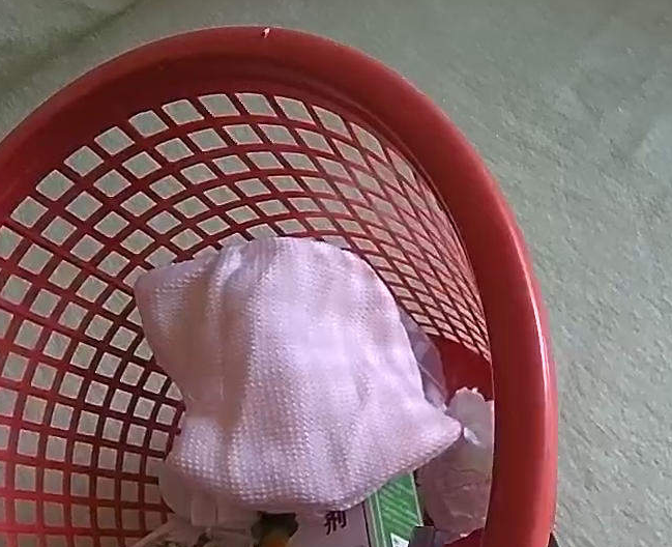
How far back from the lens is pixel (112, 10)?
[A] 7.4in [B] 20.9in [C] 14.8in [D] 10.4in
[B] 20.9in
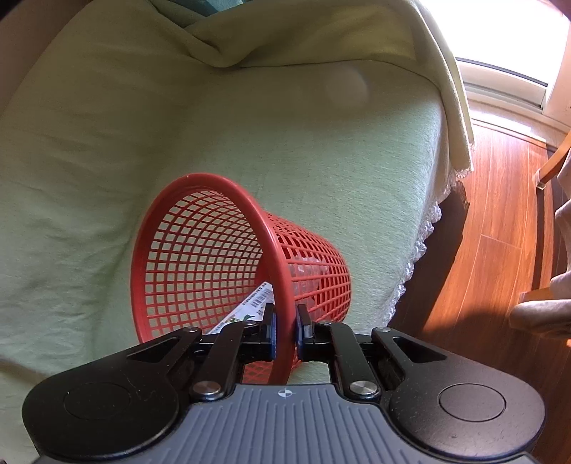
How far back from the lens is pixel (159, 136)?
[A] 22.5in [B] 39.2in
[A] 22.5in
